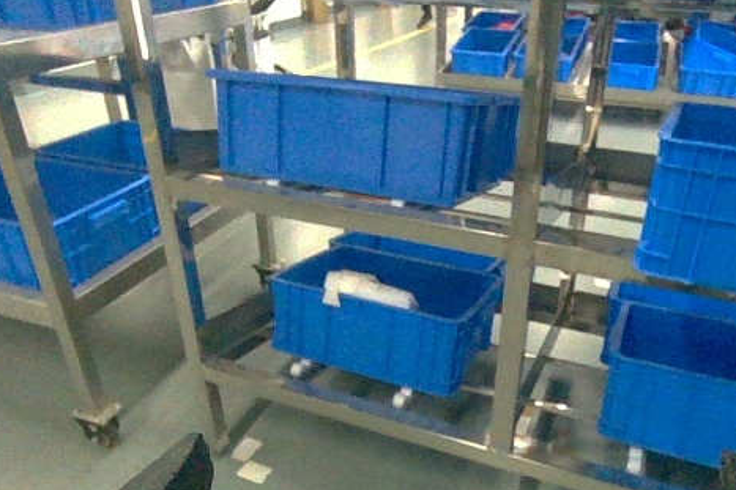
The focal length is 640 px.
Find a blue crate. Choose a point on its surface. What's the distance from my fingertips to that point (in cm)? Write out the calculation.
Where the fingertips would meet: at (479, 440), depth ≈ 10.0 cm
Blue crate: at (432, 147), depth ≈ 96.8 cm
Ahead = object depth - fingertip depth = 96.8 - 10.0 = 86.8 cm
Right of the fingertips ≈ 0.4 cm
Down from the fingertips ≈ -25.1 cm
Total distance = √(ahead² + right² + down²) = √(86.8² + 0.4² + (-25.1)²) = 90.4 cm
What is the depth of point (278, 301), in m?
1.315
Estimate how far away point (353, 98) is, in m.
0.989
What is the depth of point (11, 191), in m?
1.150
